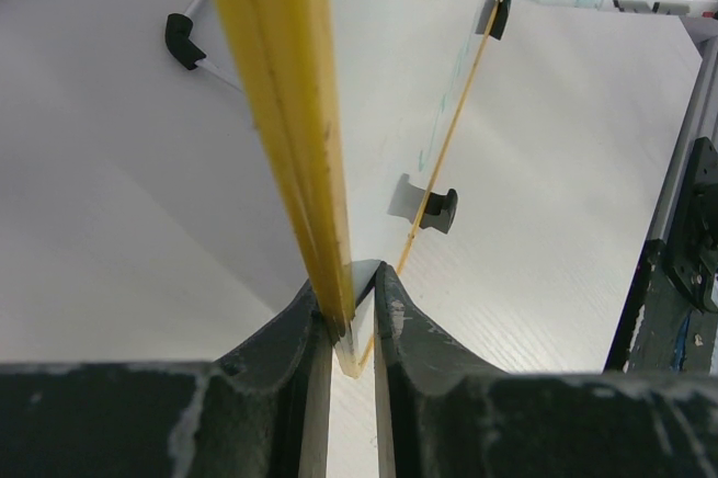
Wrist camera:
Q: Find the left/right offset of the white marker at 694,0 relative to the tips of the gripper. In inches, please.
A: 4.5 right
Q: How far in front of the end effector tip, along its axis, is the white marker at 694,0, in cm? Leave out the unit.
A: 7.4
